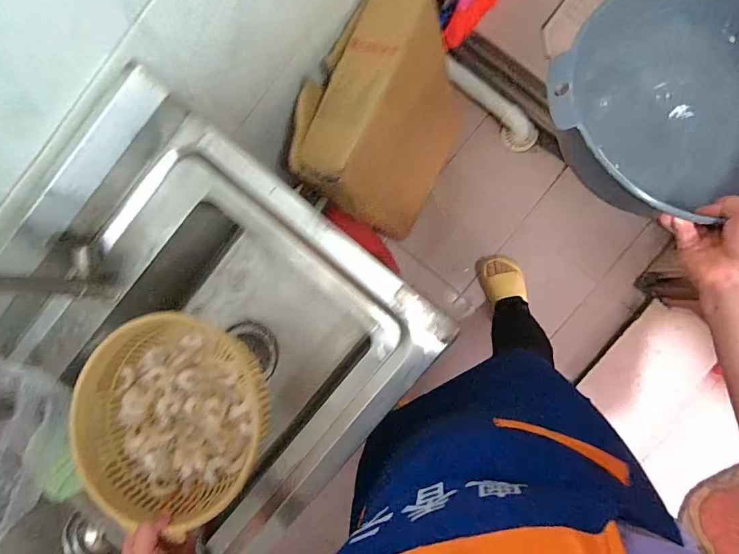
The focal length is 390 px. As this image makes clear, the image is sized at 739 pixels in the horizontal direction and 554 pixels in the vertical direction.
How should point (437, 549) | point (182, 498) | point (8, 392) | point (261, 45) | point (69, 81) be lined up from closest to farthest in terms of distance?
point (437, 549) < point (69, 81) < point (182, 498) < point (8, 392) < point (261, 45)

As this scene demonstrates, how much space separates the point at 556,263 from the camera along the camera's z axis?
137.8 cm

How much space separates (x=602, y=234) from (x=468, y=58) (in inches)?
28.74

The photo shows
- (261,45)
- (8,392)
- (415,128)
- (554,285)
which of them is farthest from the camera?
(554,285)

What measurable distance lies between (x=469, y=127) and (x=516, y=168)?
0.22 meters

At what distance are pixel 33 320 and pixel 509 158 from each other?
1.36 meters

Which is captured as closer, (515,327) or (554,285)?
(515,327)

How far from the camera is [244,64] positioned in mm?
638

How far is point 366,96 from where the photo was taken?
0.76m

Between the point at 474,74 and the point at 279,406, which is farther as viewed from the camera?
the point at 474,74

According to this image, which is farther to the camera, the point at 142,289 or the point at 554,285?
the point at 554,285

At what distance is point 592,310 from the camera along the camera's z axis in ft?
4.46

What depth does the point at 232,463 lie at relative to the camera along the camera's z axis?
495 millimetres

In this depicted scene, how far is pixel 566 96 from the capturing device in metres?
0.41

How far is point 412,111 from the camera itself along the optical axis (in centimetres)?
90.8

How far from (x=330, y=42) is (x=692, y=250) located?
0.73 meters

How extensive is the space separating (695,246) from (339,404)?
1.427 feet

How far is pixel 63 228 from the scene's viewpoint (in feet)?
1.62

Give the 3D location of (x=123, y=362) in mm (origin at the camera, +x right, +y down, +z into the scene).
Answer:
(-324, 112, 500)

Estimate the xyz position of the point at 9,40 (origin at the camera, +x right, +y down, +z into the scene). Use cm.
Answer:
(-33.6, -22.0, 35.7)

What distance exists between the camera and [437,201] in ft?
4.54

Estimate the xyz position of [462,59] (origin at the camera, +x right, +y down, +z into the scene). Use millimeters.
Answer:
(304, -716, 1312)

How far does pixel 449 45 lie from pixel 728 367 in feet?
3.92
